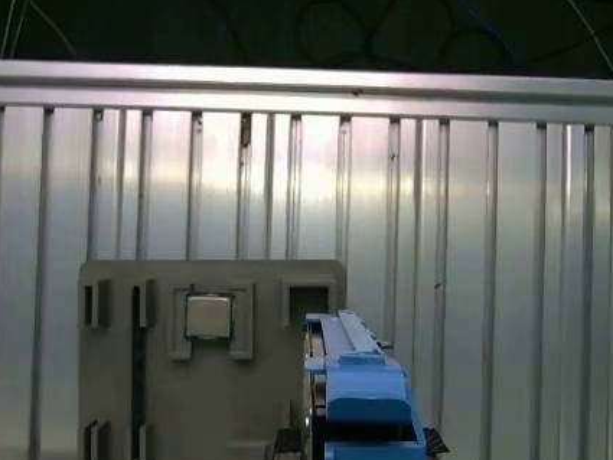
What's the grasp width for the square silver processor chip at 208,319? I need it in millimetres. 34 millimetres
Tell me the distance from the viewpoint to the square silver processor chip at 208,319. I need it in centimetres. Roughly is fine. 43 centimetres
